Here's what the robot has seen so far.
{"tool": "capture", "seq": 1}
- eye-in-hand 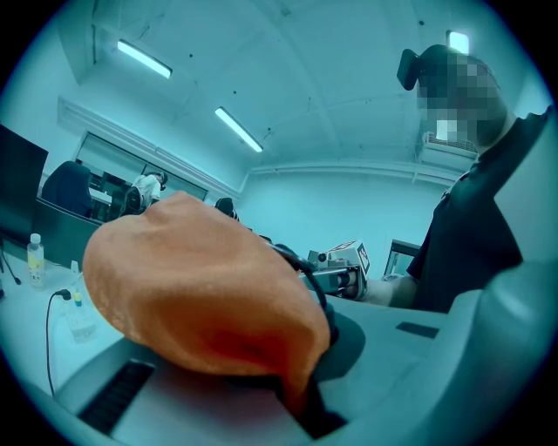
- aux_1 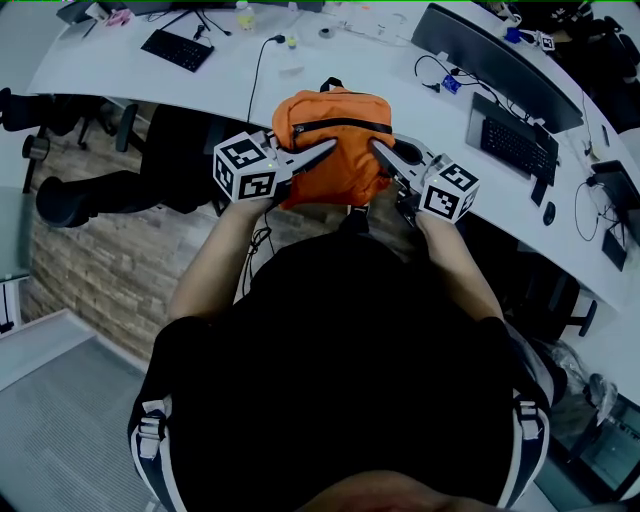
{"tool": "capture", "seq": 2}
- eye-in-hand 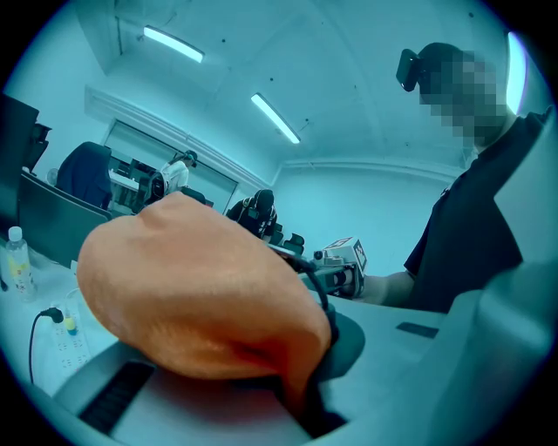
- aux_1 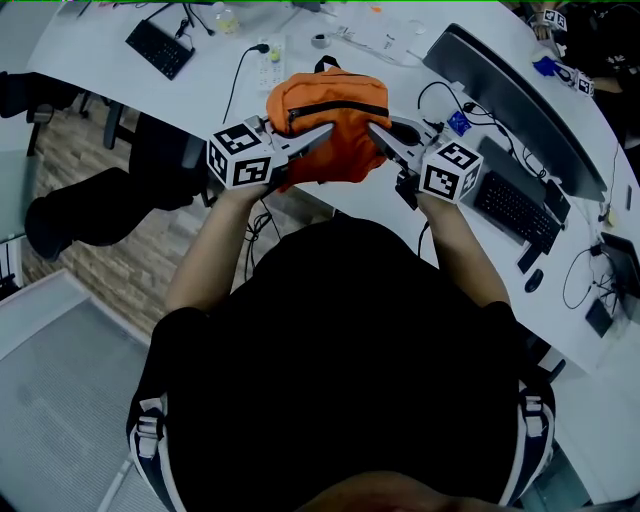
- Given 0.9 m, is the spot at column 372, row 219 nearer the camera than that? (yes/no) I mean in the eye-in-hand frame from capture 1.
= no
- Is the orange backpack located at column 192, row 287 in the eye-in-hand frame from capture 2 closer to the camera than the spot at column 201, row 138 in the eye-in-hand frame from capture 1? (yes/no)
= yes
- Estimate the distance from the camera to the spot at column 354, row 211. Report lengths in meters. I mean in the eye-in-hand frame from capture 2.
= 2.06
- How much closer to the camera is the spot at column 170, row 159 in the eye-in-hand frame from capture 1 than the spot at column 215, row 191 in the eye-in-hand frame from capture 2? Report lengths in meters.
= 0.93
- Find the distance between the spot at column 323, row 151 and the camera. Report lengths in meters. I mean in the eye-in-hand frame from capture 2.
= 2.68
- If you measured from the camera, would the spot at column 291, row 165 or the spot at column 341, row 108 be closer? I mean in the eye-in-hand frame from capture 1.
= spot at column 341, row 108
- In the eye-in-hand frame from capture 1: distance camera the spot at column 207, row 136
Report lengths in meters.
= 2.60
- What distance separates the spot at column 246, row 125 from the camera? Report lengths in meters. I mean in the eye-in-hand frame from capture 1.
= 2.48
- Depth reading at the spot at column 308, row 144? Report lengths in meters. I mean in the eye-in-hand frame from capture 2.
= 2.69
